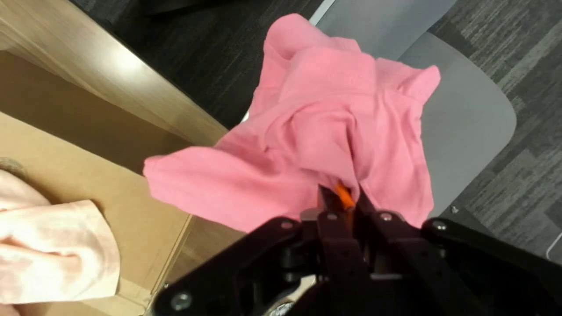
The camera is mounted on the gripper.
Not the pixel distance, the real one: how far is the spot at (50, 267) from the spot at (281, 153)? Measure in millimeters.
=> 412mm
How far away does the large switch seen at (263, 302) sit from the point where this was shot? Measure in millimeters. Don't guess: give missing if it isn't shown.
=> missing
